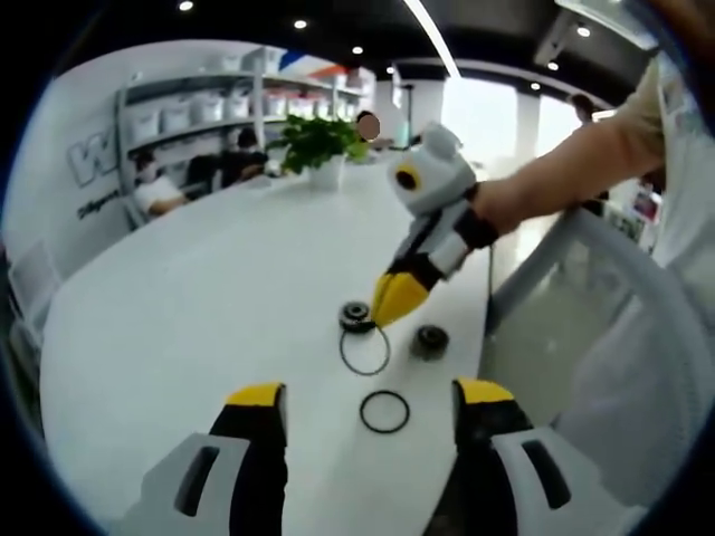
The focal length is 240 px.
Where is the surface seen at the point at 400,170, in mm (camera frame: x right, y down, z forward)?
(33, -97, 205)

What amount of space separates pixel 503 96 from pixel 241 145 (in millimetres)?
5256

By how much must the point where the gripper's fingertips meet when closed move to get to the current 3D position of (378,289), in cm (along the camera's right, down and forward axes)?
(0.8, -4.5, 9.3)

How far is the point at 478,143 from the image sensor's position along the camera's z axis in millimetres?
4177

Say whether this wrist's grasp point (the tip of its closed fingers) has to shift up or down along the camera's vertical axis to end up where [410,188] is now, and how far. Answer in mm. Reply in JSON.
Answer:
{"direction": "up", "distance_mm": 141}

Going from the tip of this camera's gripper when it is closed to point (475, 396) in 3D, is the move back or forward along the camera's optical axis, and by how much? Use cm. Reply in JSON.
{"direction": "back", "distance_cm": 3.1}

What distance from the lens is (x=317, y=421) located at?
180mm

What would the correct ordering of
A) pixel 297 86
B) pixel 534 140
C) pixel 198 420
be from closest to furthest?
pixel 198 420
pixel 297 86
pixel 534 140

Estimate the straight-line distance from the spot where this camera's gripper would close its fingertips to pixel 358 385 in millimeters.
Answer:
111

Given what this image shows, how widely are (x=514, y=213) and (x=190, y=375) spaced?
1.315ft

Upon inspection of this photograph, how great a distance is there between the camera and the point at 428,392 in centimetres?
20.6

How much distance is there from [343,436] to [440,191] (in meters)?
0.23

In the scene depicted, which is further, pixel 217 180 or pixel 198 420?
pixel 217 180

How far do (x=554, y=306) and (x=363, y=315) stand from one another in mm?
1958

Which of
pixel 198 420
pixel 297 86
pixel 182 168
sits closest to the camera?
pixel 198 420

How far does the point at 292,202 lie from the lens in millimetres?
715

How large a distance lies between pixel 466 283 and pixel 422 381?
198mm

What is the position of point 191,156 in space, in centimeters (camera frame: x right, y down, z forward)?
(-182.4, -123.4, 176.6)

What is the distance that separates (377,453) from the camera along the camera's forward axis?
156 millimetres

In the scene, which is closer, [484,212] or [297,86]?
[484,212]

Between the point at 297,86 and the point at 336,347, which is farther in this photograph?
the point at 297,86

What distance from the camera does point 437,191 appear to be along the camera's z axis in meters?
0.20

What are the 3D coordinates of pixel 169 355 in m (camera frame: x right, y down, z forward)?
(-0.253, 0.105, 0.215)

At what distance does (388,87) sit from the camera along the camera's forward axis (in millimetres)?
3996

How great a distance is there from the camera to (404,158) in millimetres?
199

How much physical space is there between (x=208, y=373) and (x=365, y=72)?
530.8 centimetres

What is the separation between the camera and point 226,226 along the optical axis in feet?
1.87
